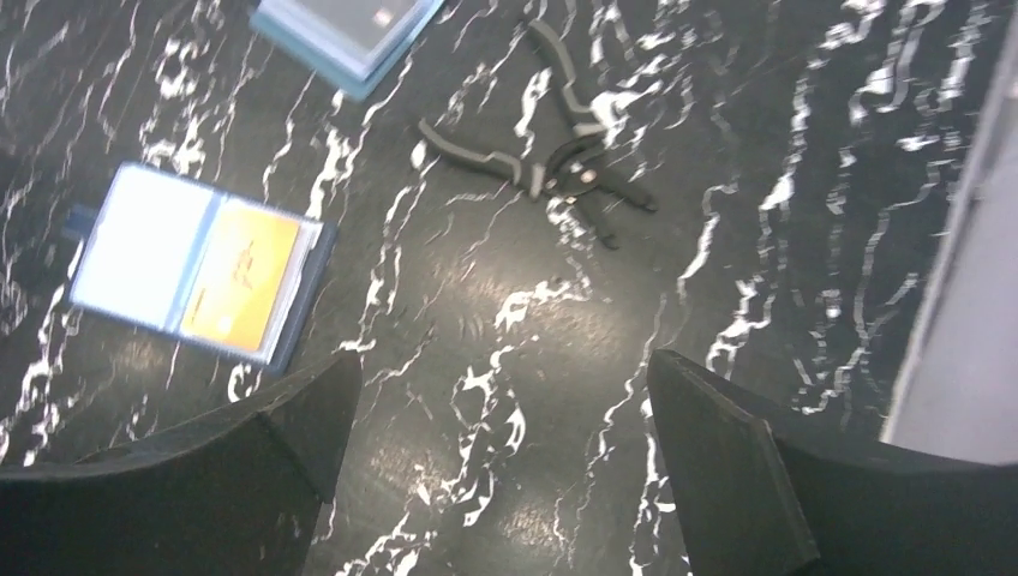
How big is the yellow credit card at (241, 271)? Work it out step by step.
Physical span: about 8.8 cm
Edge pixels: (219, 342), (261, 210)
Apparent span = sqrt((261 - 219)^2 + (342 - 210)^2) = 139 px
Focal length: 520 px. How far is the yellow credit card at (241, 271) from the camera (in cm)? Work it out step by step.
Depth = focal length * physical span / apparent span = 520 * 8.8 / 139 = 32.9 cm
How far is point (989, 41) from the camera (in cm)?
36.0
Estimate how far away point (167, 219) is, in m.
0.34
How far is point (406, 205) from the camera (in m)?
0.35
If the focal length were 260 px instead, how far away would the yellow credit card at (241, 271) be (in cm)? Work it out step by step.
Depth = focal length * physical span / apparent span = 260 * 8.8 / 139 = 16.5 cm
